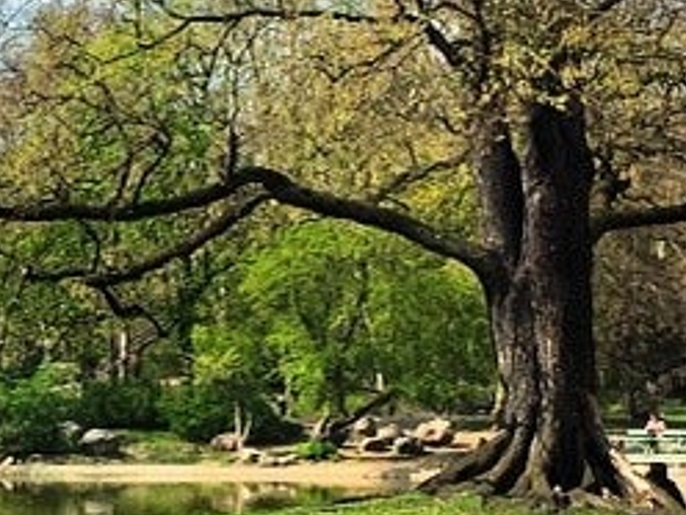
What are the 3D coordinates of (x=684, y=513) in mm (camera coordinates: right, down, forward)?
(3555, 2669, 19585)

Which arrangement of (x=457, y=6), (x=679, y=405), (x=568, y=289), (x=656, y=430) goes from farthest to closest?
(x=679, y=405) > (x=656, y=430) > (x=568, y=289) > (x=457, y=6)

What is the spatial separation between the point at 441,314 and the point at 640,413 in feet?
57.7

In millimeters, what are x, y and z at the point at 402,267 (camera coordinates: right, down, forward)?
(1513, 249, 47717)

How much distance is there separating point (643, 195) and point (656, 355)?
38952 millimetres

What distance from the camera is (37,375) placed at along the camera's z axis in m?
49.1

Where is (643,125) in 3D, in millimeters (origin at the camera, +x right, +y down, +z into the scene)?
(3053, -1338, 19204)

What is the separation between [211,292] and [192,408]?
136 inches

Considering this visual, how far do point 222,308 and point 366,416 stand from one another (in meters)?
5.01

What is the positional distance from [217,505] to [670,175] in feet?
37.8

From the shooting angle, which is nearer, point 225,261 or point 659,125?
point 659,125

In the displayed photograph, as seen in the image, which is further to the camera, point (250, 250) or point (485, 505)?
point (250, 250)

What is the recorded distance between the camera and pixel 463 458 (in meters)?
20.4

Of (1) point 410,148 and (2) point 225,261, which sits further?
(2) point 225,261

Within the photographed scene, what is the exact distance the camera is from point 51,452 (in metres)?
46.8

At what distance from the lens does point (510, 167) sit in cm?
2079

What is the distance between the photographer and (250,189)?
21974 mm

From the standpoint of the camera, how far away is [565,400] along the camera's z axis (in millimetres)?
19664

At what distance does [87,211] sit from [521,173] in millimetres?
4780

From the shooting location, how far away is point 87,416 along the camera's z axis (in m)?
49.4

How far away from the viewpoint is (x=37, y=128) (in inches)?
770

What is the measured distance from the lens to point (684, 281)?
2242 inches

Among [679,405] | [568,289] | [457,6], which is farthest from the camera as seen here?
[679,405]
